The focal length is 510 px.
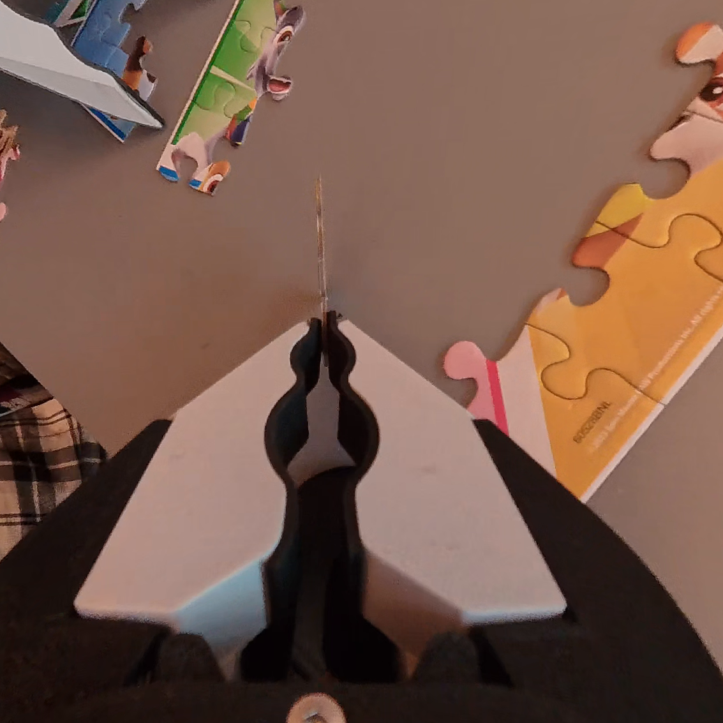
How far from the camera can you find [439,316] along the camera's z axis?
0.524 ft

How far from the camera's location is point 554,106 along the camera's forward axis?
0.154m

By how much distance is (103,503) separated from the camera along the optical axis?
0.074 meters

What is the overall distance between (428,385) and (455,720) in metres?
0.063

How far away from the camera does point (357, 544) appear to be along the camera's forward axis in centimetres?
7.2

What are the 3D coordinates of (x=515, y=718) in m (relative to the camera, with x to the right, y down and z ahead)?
(0.015, 0.035, 0.051)

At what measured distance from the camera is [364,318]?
6.69 inches

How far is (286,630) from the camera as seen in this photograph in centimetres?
15.8

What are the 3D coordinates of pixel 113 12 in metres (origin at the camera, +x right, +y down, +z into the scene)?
(-0.126, -0.176, 0.253)

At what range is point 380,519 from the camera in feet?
0.248

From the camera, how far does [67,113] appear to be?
0.258 metres

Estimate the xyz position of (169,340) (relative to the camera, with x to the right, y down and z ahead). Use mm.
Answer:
(-80, -9, 206)

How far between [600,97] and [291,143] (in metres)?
0.102

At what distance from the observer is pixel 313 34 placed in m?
0.196

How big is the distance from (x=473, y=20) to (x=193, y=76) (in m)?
0.122
